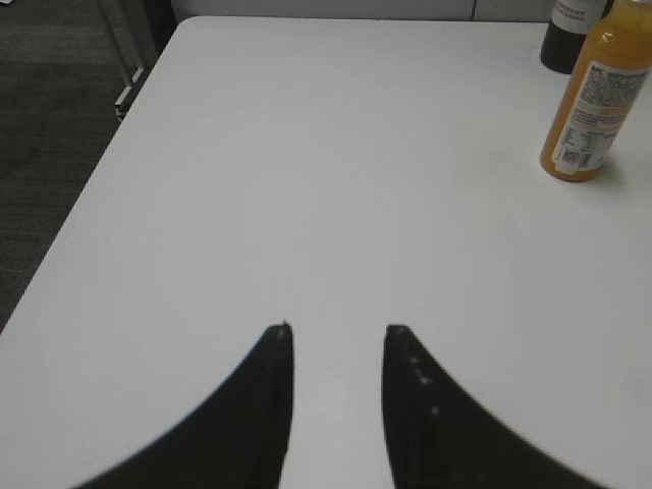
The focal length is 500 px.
Q: closest to cam between the surface at (231, 18) and the surface at (18, 409)? Answer in JSON.
A: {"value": "surface at (18, 409)"}
Q: How far is the surface at (171, 398) to the surface at (231, 18) in cm? Answer in JSON.
A: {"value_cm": 57.0}
Q: Let me know the depth of the surface at (242, 463). I need it in cm. Answer in JSON.
A: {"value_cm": 6.7}
